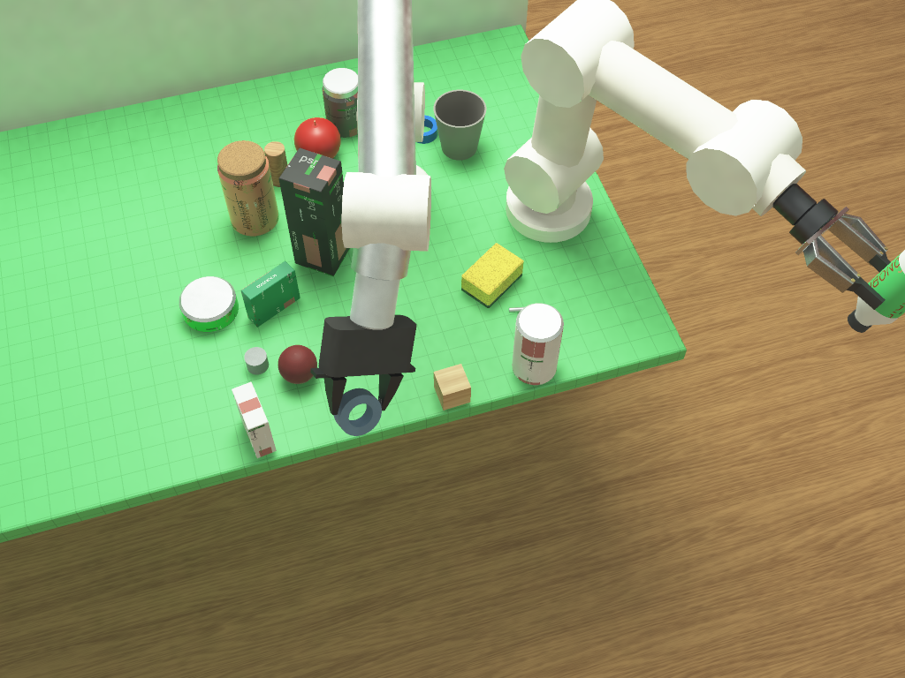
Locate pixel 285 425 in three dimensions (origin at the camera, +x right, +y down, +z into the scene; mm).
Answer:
(-239, 123, 1534)

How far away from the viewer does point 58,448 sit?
151.1 centimetres

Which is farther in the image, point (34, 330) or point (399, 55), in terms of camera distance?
point (34, 330)

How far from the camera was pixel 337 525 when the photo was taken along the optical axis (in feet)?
7.053

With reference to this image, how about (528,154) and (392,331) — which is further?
(528,154)

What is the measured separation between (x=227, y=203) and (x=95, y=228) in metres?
0.235

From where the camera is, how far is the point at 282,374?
1.542 m

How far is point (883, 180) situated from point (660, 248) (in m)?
0.613

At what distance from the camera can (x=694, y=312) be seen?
96.02 inches

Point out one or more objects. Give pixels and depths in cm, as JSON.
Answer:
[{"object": "sponge", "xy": [491, 275], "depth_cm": 163.3}, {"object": "cylinder", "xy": [276, 160], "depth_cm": 172.4}]

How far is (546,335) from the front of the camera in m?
1.473

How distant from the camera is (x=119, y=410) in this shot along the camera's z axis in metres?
1.546

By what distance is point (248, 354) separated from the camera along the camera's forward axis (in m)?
1.569

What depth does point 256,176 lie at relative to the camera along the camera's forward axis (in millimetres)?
1618

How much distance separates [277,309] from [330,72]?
0.425m

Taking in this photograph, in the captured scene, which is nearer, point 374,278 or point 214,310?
point 374,278

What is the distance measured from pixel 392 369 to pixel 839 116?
1.937 m

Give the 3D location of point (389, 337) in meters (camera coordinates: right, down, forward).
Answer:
(-0.074, -0.002, 1.268)
